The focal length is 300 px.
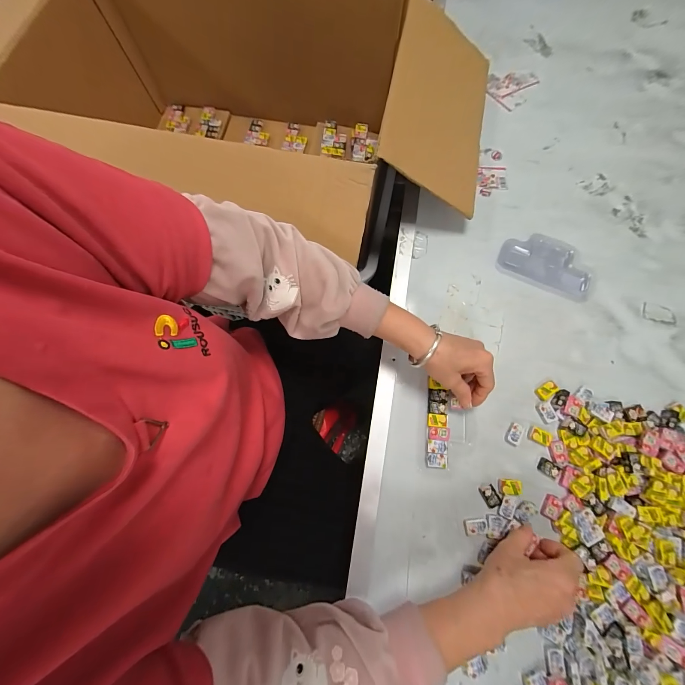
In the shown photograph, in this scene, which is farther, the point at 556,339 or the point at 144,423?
the point at 556,339

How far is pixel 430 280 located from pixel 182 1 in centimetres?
65.2

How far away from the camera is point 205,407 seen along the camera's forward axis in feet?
0.837

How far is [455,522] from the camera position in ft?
1.240

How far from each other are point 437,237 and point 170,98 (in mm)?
691

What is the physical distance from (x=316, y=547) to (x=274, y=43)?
0.882 m

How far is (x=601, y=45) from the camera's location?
0.557 meters

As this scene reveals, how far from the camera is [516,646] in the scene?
345 mm

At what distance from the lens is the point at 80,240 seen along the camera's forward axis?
6.74 inches

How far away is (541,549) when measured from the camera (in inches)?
13.65

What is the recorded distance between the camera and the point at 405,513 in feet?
1.258

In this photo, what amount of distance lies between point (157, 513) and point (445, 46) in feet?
2.379

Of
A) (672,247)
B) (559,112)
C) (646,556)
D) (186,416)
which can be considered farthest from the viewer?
(559,112)

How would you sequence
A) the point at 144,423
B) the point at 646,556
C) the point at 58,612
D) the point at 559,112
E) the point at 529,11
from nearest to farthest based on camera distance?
1. the point at 58,612
2. the point at 144,423
3. the point at 646,556
4. the point at 559,112
5. the point at 529,11

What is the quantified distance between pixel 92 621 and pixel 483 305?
19.30 inches

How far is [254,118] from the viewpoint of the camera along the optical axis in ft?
2.293

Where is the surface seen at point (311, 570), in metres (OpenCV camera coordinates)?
(-0.046, 0.340, 0.447)

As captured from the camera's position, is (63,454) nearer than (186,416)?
Yes

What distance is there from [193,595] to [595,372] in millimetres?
525

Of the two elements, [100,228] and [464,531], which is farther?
[464,531]

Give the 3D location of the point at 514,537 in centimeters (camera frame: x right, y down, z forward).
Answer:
(19.4, 21.9, 33.7)

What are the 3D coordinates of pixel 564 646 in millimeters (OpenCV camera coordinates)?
(251, 344, 338)

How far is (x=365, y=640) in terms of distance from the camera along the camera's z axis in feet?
0.832
